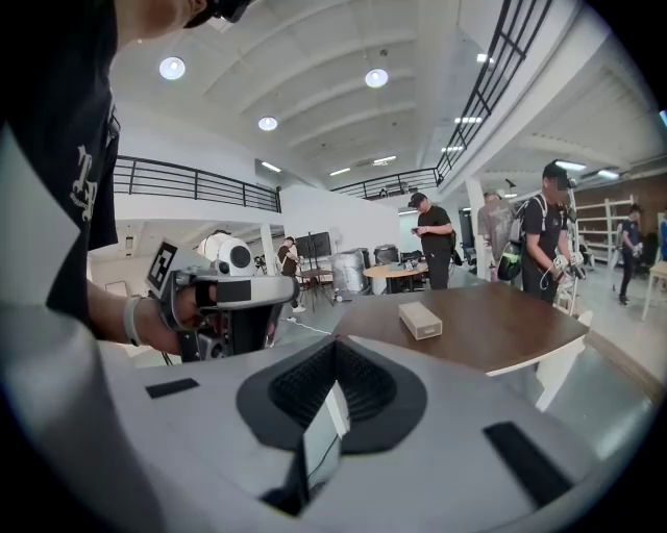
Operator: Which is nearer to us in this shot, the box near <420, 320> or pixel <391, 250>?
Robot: the box near <420, 320>
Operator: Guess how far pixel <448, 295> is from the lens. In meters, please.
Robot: 0.93 m
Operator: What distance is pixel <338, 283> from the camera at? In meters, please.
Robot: 3.42 m
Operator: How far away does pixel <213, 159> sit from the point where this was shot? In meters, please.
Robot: 3.25 m
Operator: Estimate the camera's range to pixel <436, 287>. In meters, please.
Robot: 1.82 m
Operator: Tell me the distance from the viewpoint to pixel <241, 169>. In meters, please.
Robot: 4.12 m
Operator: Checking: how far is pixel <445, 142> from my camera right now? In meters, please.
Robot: 4.85 m
